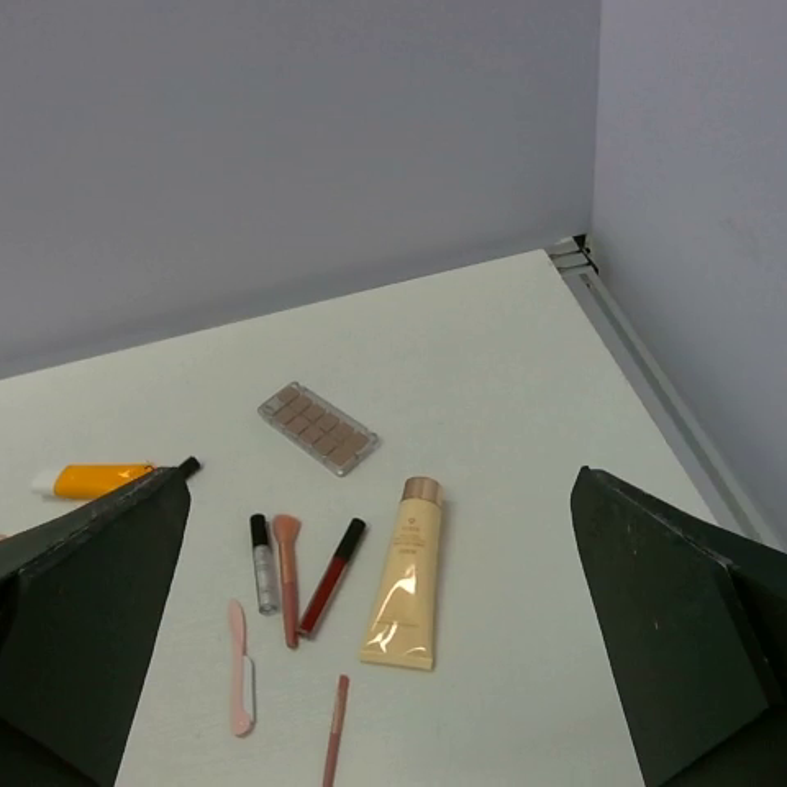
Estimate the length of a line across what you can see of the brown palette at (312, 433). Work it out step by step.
Actual span ~ 5.2 cm
Endpoints: (301, 448), (333, 406)
Span in pixels = sqrt((333 - 301)**2 + (448 - 406)**2) = 53 px
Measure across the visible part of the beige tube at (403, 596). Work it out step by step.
Actual span ~ 14.2 cm
Endpoints: (395, 664), (418, 477)
Span in pixels = sqrt((418 - 395)**2 + (664 - 477)**2) = 188 px
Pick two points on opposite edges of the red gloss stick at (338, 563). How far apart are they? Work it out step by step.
Actual span ~ 10.1 cm
Endpoints: (303, 635), (361, 519)
Span in pixels = sqrt((361 - 303)**2 + (635 - 519)**2) = 130 px
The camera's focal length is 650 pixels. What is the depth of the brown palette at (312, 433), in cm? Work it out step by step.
Distance from the camera = focal length * actual span / span in pixels = 650 * 5.2 / 53 = 63.8 cm
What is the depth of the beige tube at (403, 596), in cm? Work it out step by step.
Distance from the camera = focal length * actual span / span in pixels = 650 * 14.2 / 188 = 49.1 cm
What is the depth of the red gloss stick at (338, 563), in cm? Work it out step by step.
Distance from the camera = focal length * actual span / span in pixels = 650 * 10.1 / 130 = 50.5 cm
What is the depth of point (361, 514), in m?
0.545
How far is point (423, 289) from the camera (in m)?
0.755
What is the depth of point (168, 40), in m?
0.591
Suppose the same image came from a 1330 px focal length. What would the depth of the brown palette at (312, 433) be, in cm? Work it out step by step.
Distance from the camera = focal length * actual span / span in pixels = 1330 * 5.2 / 53 = 130.5 cm
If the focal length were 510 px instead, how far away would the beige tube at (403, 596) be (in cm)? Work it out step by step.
Distance from the camera = focal length * actual span / span in pixels = 510 * 14.2 / 188 = 38.5 cm
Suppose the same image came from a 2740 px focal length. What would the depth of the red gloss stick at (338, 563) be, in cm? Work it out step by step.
Distance from the camera = focal length * actual span / span in pixels = 2740 * 10.1 / 130 = 212.9 cm
